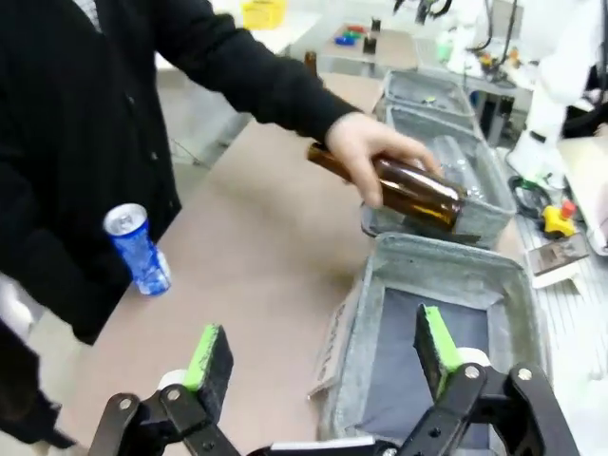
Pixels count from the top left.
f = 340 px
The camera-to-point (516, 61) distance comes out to 175 centimetres.
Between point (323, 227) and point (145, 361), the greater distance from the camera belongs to point (323, 227).
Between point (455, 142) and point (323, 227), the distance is 37 centimetres.
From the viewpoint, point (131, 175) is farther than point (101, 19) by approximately 14 centimetres.
